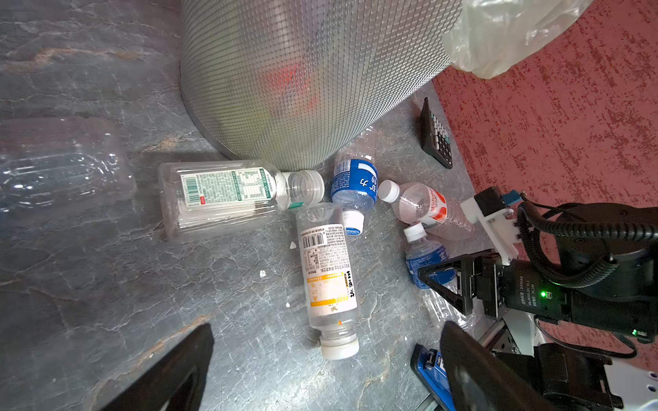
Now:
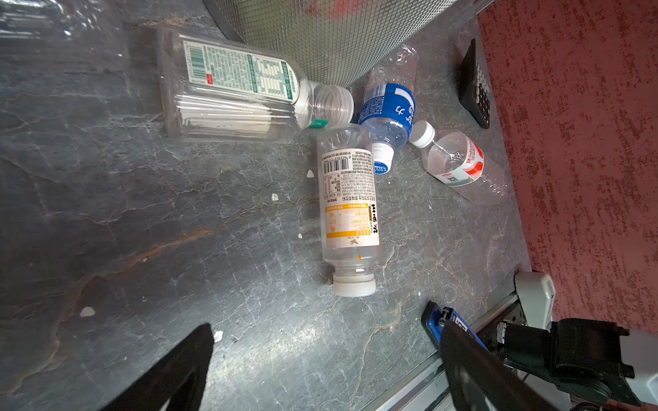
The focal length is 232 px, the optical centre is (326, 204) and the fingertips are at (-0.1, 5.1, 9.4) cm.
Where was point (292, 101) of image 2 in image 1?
[271, 198]
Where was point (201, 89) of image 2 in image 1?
[196, 209]
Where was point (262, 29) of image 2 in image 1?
[242, 141]
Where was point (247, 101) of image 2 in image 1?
[233, 208]
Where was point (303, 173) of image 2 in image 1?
[286, 246]
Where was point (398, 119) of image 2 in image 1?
[363, 189]
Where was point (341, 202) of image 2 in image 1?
[320, 274]
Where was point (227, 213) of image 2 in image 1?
[221, 297]
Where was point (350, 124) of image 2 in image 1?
[322, 202]
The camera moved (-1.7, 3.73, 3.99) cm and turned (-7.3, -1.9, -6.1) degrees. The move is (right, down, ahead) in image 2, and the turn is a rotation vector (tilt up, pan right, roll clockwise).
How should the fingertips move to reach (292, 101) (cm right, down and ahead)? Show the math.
Same point in image 1: (271, 198)
Lens distortion: small, but non-square pixels can throw off triangulation
Depth by eye ~ 18.1 cm
Right of the camera ~ -2.6 cm
Down from the camera ~ -7.5 cm
From the fingertips = (right, down, depth) - fingertips = (-2.6, -7.5, 18.1) - (-0.1, 5.1, 9.4) = (-2.5, -12.6, 8.7) cm
If I closed now, would that point be between the fingertips? no
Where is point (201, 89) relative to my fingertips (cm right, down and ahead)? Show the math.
Same point in image 1: (196, 209)
Lens distortion: small, but non-square pixels can throw off triangulation
Depth by eye ~ 14.4 cm
Right of the camera ~ -7.8 cm
Down from the camera ~ -6.7 cm
From the fingertips = (right, down, depth) - fingertips = (-7.8, -6.7, 14.4) - (-0.1, 5.1, 9.4) = (-7.7, -11.8, 5.0) cm
If I closed now, would that point be between the fingertips? no
